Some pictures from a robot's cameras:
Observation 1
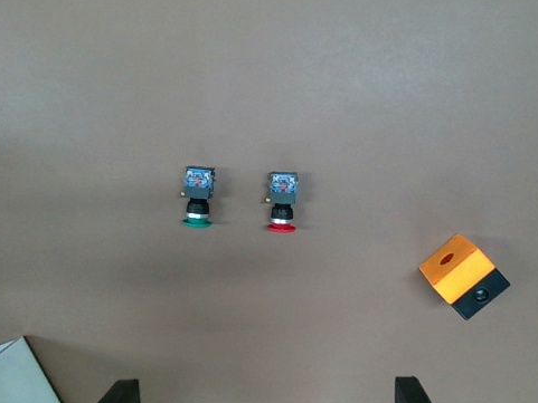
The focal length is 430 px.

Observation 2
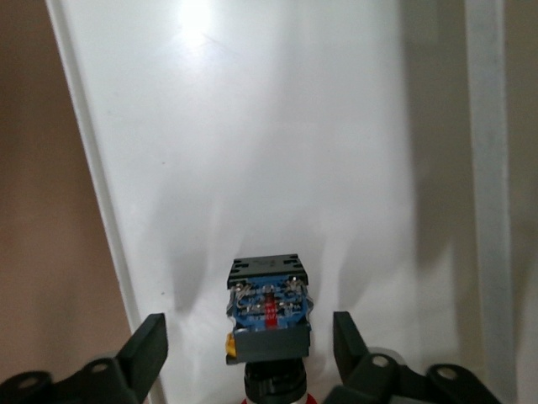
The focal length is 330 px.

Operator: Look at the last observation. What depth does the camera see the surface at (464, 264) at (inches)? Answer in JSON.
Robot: {"result_in": 7.0}
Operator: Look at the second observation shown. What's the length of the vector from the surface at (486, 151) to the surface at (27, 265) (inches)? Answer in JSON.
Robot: {"result_in": 15.1}
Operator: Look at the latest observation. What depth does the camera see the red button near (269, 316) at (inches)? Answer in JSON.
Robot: {"result_in": 5.2}
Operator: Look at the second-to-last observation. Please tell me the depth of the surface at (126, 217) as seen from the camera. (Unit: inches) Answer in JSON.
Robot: {"result_in": 23.9}
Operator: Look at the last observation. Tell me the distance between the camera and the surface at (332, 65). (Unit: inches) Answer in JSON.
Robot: {"result_in": 6.1}
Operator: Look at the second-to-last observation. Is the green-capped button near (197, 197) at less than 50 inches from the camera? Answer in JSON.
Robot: {"result": true}
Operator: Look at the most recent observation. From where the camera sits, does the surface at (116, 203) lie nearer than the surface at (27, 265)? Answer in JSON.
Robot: {"result": true}
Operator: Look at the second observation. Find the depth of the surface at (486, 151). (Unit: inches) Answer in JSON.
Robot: {"result_in": 6.2}
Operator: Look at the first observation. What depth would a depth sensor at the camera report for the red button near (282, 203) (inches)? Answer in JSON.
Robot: {"result_in": 22.2}
